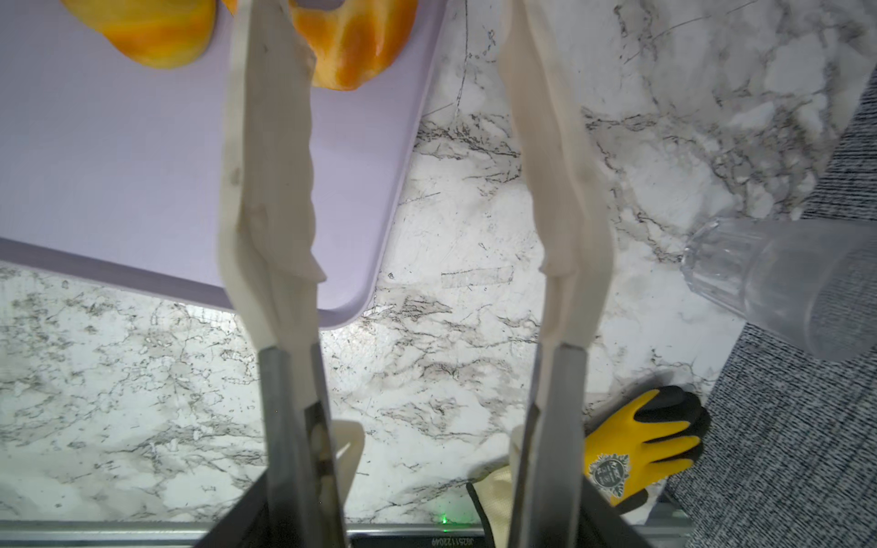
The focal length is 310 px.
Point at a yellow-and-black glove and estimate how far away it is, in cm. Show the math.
Position in the image: (644, 446)
Edge pixels: (620, 409), (672, 474)
Span in pixels = √((672 − 620)² + (474 − 409)²) = 83 px
Physical span ≈ 7.7 cm
Distance from the camera = focal length × physical span ÷ span in pixels = 310 × 7.7 ÷ 83 = 28.8 cm
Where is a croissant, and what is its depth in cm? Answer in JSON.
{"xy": [357, 37], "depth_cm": 16.0}
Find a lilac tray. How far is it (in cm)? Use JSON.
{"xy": [111, 139], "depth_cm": 17.4}
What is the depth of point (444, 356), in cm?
25.3
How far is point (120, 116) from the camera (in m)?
0.172
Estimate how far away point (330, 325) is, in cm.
21.5
